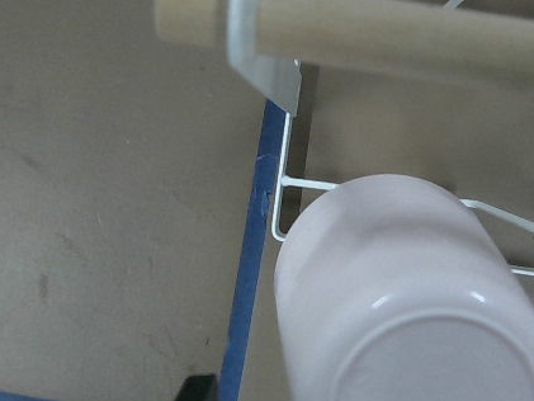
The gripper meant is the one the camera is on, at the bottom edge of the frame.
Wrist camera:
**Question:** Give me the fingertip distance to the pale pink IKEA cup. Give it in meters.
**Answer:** about 0.045 m

